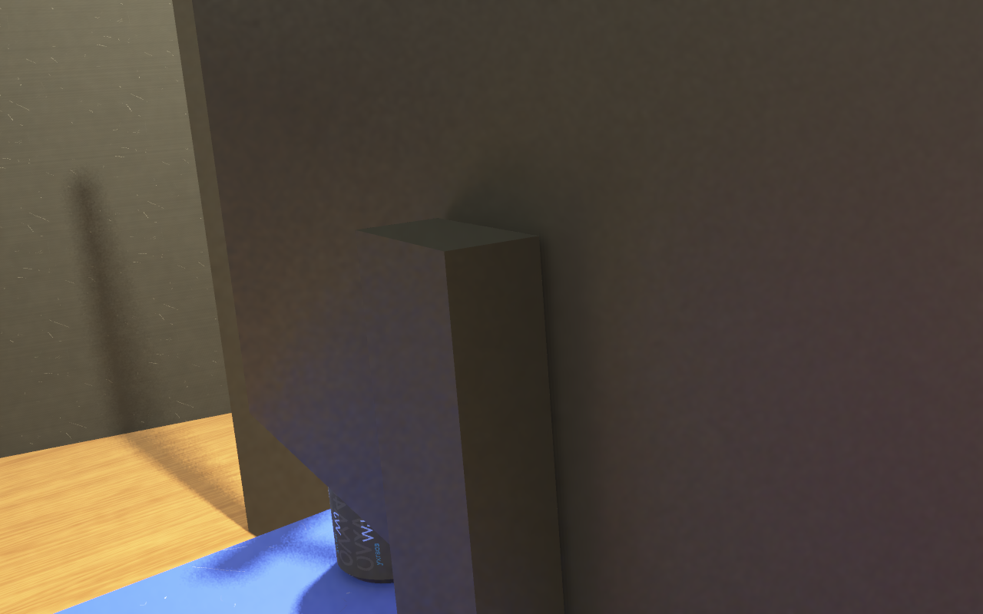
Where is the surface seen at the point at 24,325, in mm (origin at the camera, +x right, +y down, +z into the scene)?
(-1333, 51, 2750)

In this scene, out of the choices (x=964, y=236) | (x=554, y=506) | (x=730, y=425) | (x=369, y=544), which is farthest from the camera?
(x=369, y=544)

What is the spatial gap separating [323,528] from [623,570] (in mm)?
544

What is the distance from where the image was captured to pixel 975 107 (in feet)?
0.416

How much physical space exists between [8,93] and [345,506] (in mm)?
2454

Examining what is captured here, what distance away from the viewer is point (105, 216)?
2787 mm

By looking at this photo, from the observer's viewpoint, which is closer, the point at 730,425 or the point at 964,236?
the point at 964,236

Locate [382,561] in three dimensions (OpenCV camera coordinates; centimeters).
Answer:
(-7.2, 16.7, 63.1)

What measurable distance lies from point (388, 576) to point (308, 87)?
1.243 feet

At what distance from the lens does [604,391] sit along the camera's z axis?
0.217m

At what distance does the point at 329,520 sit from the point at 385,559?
12.6 centimetres

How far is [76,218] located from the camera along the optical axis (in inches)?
108.53

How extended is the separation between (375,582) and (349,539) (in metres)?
0.035

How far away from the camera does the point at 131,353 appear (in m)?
2.881

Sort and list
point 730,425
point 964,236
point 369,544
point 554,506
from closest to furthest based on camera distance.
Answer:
1. point 964,236
2. point 730,425
3. point 554,506
4. point 369,544

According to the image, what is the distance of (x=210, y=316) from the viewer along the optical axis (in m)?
2.954

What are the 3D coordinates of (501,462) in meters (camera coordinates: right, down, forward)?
(0.002, 0.037, 0.232)

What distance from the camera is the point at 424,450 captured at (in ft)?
0.810

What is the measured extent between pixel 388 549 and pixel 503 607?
40.5cm

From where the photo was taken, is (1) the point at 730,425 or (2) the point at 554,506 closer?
(1) the point at 730,425

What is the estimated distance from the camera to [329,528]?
2.398 ft

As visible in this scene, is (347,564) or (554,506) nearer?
(554,506)

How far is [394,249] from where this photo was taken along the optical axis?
0.791 feet
